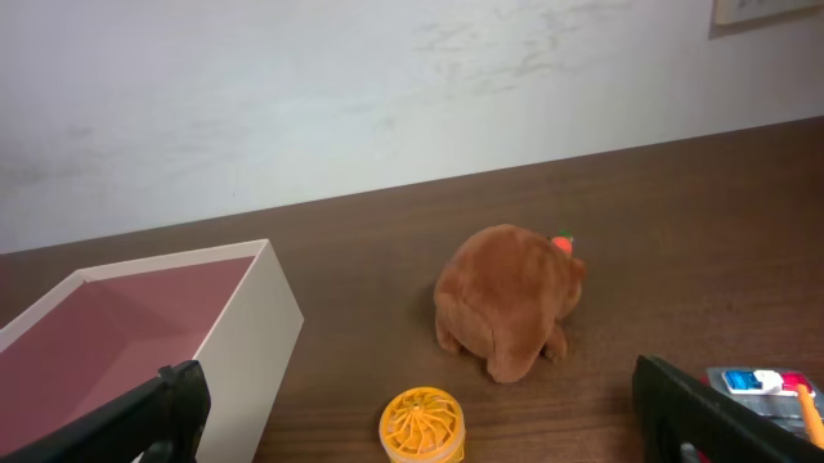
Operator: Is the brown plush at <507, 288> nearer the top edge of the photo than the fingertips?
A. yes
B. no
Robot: A. yes
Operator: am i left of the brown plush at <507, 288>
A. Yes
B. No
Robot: A. Yes
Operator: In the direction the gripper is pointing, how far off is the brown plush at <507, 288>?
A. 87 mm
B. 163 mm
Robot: B. 163 mm
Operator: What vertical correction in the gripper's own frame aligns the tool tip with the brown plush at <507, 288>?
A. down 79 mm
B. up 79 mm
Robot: A. down 79 mm
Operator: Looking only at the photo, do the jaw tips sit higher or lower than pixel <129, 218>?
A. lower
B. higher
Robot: A. lower
